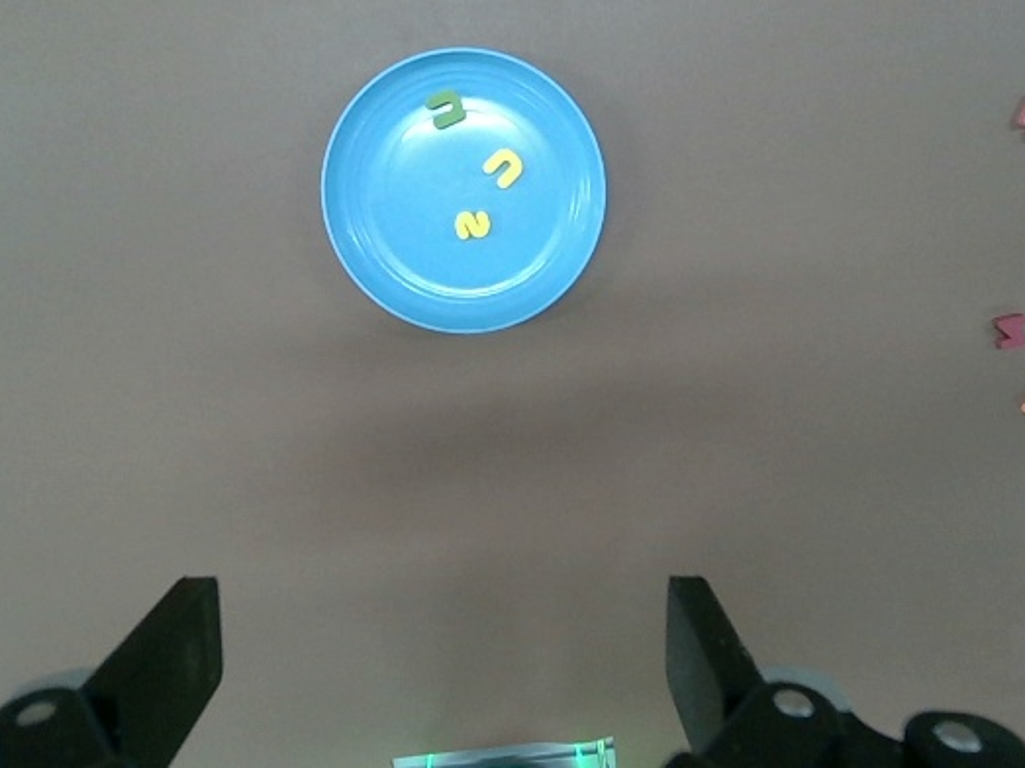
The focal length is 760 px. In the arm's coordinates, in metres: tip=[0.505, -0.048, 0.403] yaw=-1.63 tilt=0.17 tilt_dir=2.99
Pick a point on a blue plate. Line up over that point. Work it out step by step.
Blue plate: at (463, 247)
Going straight down, the gripper lands at: (487, 254)
Gap right in the image ~ -0.017 m
Gap up in the image ~ 0.005 m
Image right, in the arm's axes = (cos(yaw), sin(yaw)) = (cos(-1.63), sin(-1.63)) = (-0.059, -0.998)
Image up, in the arm's axes = (-sin(yaw), cos(yaw)) = (0.998, -0.059)
Move = gap right * image right + gap up * image up = -0.017 * (-0.059, -0.998) + 0.005 * (0.998, -0.059) = (0.006, 0.017) m
Goal = tip + move = (0.505, -0.048) + (0.006, 0.017) = (0.511, -0.031) m
Distance to move = sqrt(0.006**2 + 0.017**2) = 0.018 m
Lined up already (within 0.02 m)? 0.018 < 0.02, so yes
